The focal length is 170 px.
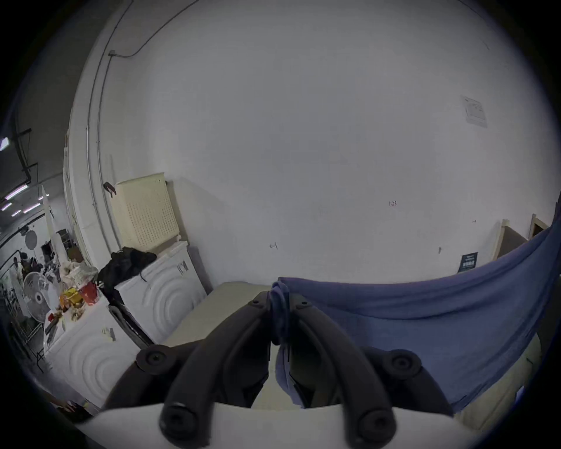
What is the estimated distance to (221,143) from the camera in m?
0.823

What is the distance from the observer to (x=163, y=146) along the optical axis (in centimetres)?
94.9

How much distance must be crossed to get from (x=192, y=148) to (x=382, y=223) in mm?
1177

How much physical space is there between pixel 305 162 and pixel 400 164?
1.501 ft

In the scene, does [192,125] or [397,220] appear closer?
[397,220]

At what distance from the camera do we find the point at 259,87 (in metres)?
0.655

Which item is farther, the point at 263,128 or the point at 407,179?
the point at 263,128

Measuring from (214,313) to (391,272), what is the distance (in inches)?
40.53

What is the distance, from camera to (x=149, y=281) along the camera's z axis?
700mm

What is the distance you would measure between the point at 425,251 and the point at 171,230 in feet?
5.162

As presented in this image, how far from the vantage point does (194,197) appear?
1.006 meters

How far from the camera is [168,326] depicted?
0.744 metres

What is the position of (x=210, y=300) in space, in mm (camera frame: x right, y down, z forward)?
(-441, 470, 911)

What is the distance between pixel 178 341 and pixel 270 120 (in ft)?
3.961

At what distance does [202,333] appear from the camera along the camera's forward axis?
2.160 ft

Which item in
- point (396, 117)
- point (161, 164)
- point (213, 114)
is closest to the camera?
point (396, 117)

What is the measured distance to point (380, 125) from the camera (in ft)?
1.879

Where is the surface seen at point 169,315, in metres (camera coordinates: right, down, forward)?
(-0.688, 0.556, 0.775)

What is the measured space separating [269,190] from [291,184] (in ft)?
0.401

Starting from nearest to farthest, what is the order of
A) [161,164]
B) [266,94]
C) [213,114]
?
[266,94] → [213,114] → [161,164]

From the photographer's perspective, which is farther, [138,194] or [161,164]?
[161,164]

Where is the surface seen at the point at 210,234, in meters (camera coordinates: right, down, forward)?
(-0.483, 0.060, 1.067)

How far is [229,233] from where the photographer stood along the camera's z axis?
101.3 centimetres
